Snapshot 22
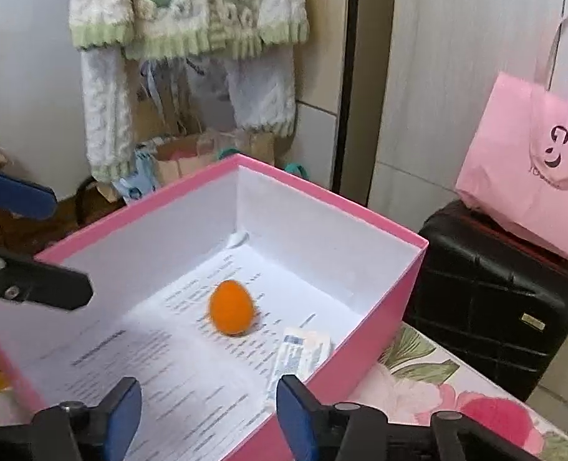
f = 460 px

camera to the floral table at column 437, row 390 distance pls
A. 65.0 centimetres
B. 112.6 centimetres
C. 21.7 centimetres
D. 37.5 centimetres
D.
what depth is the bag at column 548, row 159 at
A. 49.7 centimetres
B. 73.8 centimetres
B.
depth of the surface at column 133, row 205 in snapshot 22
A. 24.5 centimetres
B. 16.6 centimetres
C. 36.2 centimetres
C.
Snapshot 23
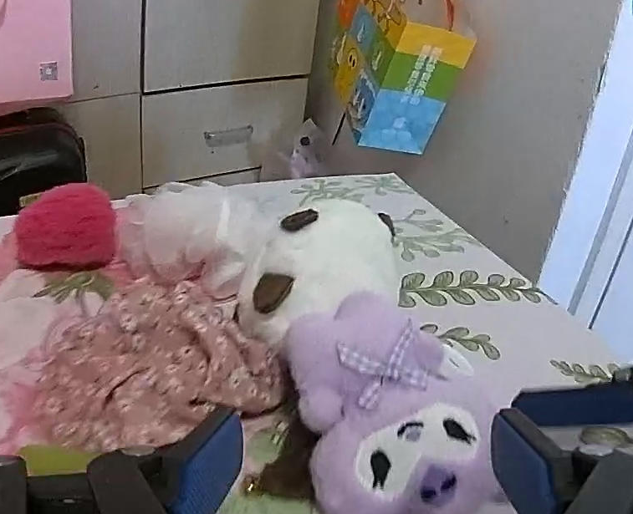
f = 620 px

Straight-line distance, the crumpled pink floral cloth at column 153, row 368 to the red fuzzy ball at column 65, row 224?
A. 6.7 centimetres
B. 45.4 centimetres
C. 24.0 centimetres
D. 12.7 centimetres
D.
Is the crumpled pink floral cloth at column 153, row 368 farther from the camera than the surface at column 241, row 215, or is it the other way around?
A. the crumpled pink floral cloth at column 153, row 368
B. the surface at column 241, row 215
B.
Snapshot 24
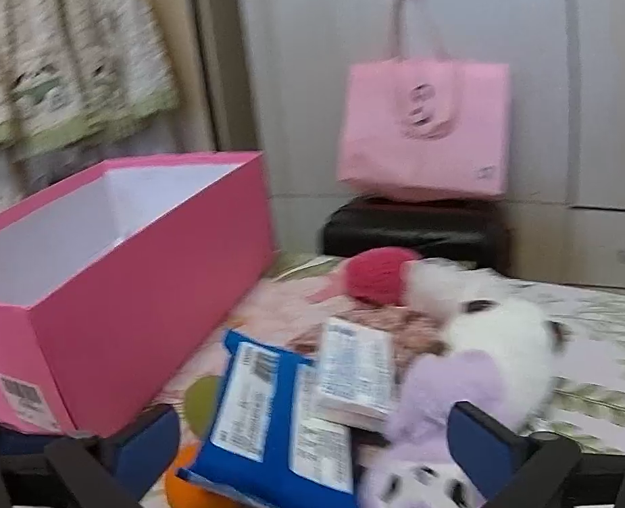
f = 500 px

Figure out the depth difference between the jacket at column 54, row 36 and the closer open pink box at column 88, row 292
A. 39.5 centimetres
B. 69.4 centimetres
B.
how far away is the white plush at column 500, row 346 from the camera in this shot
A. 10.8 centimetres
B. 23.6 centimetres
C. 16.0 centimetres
B.
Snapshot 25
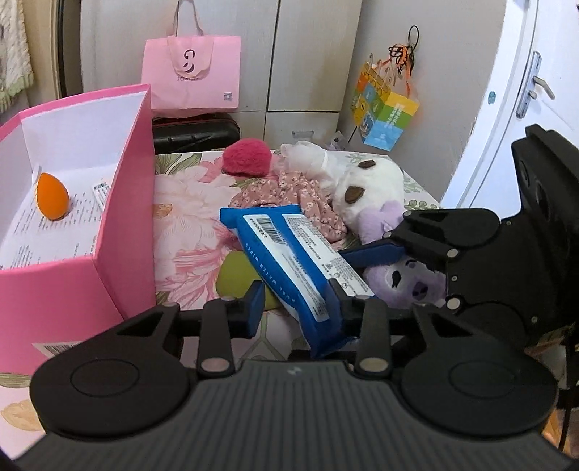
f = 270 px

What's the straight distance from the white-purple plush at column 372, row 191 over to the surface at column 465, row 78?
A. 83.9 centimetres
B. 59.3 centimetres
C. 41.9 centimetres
B.
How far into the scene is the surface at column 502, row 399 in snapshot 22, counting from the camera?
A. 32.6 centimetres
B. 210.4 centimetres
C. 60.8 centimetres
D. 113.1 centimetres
A.
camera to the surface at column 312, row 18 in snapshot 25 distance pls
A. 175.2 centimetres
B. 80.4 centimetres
B.
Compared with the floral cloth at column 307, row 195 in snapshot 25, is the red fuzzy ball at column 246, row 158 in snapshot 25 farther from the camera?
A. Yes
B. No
A.
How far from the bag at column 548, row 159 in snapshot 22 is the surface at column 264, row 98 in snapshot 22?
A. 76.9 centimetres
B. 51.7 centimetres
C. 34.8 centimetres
A.
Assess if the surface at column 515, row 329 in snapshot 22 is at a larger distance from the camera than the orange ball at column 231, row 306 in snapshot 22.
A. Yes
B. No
A.
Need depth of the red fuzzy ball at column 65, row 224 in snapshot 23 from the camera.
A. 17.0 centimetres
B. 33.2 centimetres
B.
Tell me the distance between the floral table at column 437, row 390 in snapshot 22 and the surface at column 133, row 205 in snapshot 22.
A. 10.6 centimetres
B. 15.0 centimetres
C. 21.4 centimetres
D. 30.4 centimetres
D.
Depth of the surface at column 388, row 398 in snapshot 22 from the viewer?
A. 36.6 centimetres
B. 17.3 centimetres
A.
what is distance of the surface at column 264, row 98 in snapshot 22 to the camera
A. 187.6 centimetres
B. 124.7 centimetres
B.
